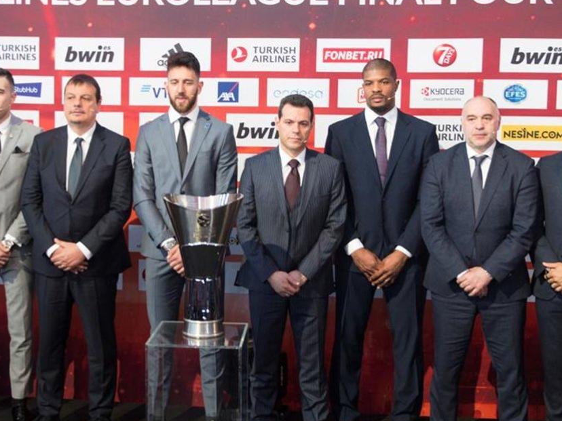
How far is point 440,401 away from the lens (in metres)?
3.69

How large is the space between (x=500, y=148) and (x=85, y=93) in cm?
206

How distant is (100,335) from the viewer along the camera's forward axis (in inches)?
149

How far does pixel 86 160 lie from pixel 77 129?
0.60 ft

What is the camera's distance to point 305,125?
3658 millimetres

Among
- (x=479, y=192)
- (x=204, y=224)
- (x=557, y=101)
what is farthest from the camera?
(x=557, y=101)

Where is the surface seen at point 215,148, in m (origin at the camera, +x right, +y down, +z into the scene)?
(-0.33, -0.31, 3.82)

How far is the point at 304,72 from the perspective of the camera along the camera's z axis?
4.43 metres

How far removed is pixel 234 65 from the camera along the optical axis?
447 centimetres

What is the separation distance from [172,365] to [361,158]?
1.59 meters

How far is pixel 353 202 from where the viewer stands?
151 inches

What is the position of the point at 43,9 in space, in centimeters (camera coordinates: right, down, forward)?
(-144, -122, 448)

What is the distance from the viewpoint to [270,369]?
370 cm

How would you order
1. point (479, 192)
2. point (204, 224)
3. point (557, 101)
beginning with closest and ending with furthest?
point (204, 224), point (479, 192), point (557, 101)

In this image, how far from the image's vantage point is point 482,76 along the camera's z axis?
441 centimetres

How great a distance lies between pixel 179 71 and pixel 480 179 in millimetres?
1547

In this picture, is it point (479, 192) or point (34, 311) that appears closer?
point (479, 192)

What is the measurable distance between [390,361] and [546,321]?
43.4 inches

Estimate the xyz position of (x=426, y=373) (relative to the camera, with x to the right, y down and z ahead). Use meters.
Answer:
(0.87, 0.98, 4.56)

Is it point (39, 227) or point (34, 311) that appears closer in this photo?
point (39, 227)

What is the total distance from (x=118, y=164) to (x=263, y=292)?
0.98 metres

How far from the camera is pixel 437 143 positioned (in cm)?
391
